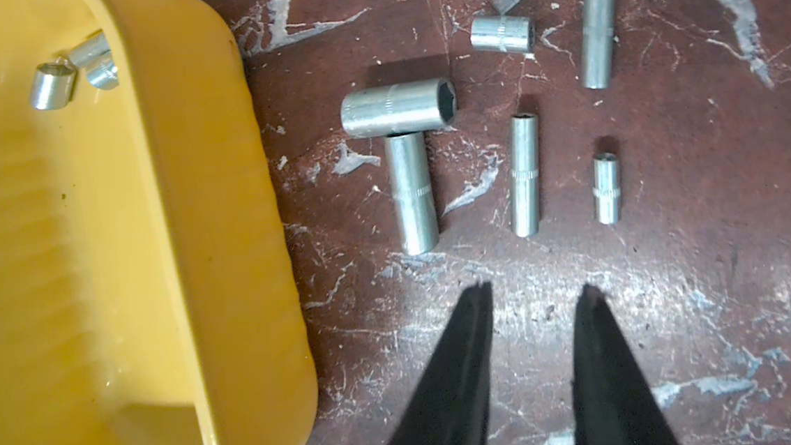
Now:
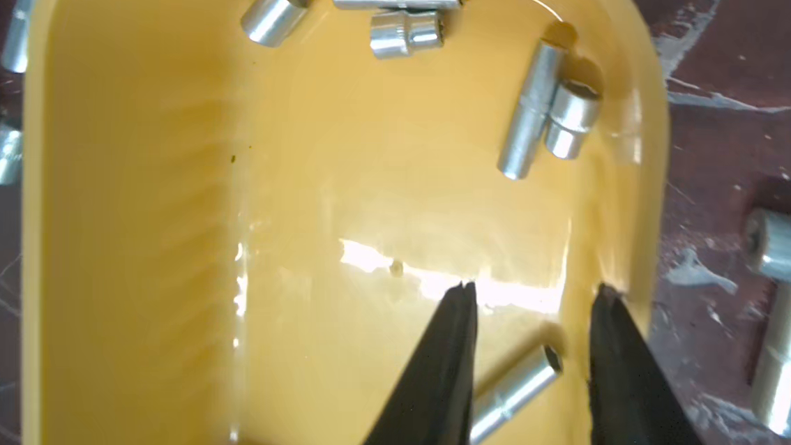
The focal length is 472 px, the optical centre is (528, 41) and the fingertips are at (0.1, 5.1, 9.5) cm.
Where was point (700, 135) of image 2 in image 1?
[318, 57]
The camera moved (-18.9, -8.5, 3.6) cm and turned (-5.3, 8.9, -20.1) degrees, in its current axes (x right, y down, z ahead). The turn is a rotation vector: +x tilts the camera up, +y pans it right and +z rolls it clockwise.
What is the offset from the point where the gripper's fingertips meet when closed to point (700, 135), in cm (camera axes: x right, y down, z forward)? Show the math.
In image 1: (318, 57)
Lens distortion: small
With the camera's turn undone = (318, 57) rotated by (5.3, -8.9, 20.1) degrees = (238, -80)
Shift in x = 238 - 700 = -462 px
Pixels from centre = 238 - 528 = -290 px
Depth = (focal length · move right - pixels from centre · move ahead) / shift = (472 · (-18.9) - (-290) · 3.6) / (-462) = (-8920.8 - (-1044)) / (-462) = -7876.8 / (-462) = 17.0 cm
Right of the camera ≈ 6.3 cm
Down from the camera ≈ 3.2 cm
From the fingertips = (right, down, depth) - fingertips = (6.3, 3.2, 17.0) - (0.1, 5.1, 9.5) = (6.2, -1.9, 7.5) cm
Between the fingers? no
